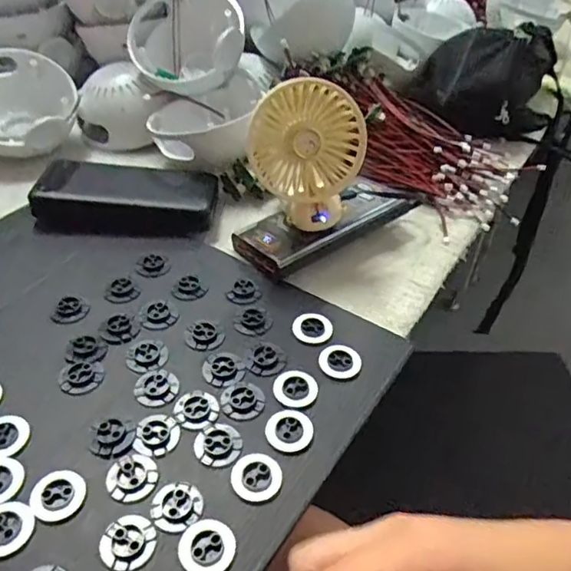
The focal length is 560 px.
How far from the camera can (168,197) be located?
47.5cm

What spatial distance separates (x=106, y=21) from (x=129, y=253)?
282mm

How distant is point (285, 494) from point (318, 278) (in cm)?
18.6

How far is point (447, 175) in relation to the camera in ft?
1.829

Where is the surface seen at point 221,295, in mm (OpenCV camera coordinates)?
(-49, 7, 430)

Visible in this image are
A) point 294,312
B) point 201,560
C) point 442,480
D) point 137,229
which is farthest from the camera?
point 442,480

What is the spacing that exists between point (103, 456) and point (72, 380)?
0.205ft

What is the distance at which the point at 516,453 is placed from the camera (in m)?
0.869

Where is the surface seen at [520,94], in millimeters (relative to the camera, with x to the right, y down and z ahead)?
(335, -272, 803)

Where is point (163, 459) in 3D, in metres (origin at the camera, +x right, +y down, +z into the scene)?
(-0.071, 0.101, 0.329)

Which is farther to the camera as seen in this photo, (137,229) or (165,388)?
(137,229)

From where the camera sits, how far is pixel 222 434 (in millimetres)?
340

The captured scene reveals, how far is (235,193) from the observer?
521 mm

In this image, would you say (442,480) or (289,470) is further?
(442,480)

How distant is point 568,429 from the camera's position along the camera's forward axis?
886 mm

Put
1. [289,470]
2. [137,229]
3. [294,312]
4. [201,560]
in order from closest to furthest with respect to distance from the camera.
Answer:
[201,560]
[289,470]
[294,312]
[137,229]

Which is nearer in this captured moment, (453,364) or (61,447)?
(61,447)

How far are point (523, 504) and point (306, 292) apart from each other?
2.083 ft

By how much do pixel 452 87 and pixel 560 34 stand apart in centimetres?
39.2

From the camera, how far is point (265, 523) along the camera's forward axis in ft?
0.994

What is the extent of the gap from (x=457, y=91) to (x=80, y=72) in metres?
0.443

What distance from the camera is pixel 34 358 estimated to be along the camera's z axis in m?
0.374

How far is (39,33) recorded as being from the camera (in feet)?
1.937
